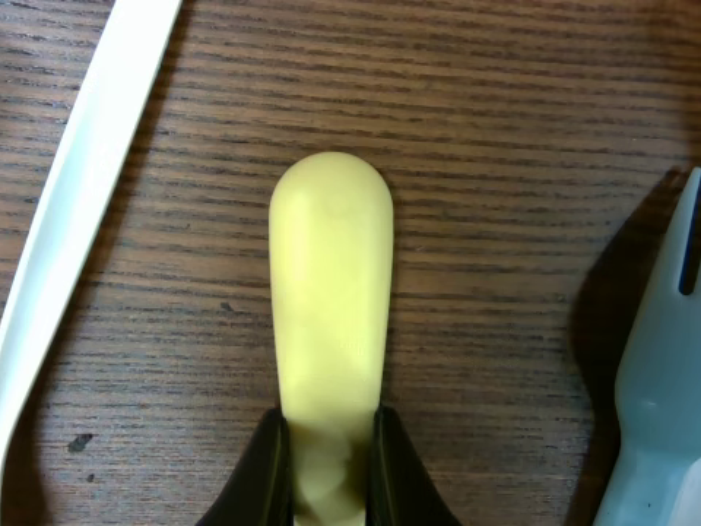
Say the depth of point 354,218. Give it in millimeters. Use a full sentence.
From the viewpoint of this photo, point 354,218 is 82 mm away.
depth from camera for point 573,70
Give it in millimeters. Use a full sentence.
Measured from the camera, point 573,70 is 87 mm away.
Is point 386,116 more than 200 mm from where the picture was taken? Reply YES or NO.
NO
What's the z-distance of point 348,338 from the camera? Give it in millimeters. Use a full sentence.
Looking through the camera, point 348,338 is about 86 mm away.
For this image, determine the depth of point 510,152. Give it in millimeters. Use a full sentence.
The depth of point 510,152 is 89 mm.
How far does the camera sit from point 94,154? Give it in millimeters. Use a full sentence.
The camera sees point 94,154 at a depth of 83 mm.
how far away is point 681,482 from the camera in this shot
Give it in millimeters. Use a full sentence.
The z-distance from the camera to point 681,482 is 97 mm.
